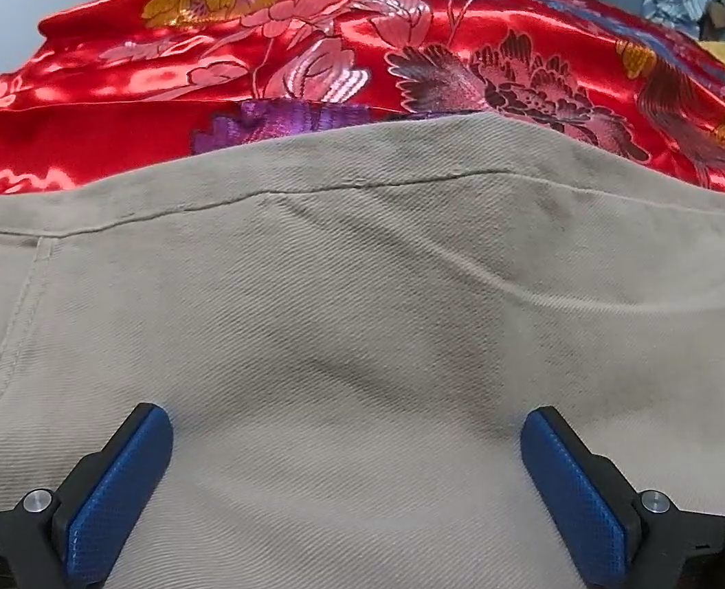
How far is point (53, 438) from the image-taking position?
87 millimetres

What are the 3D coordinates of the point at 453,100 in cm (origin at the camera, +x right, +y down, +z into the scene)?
(4.3, -9.0, 18.0)

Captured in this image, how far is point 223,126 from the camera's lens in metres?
0.145

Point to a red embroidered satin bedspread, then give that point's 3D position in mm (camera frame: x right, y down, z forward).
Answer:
[323, 42], at (-19, -131, 191)

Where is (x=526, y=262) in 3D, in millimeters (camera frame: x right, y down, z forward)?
(48, -9, 116)

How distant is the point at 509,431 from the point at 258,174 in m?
0.105

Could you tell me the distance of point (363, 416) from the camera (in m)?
0.103

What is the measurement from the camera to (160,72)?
0.669 ft

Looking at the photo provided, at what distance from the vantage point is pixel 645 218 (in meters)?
0.133

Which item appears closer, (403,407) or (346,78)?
(403,407)

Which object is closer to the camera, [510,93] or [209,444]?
[209,444]

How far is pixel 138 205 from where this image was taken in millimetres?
128

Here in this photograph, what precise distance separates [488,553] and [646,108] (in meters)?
0.274

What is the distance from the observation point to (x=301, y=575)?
72mm

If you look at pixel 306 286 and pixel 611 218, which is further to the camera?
pixel 611 218

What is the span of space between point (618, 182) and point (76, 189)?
0.692 feet

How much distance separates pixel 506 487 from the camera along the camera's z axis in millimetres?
92

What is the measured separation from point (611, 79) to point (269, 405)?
0.278 m
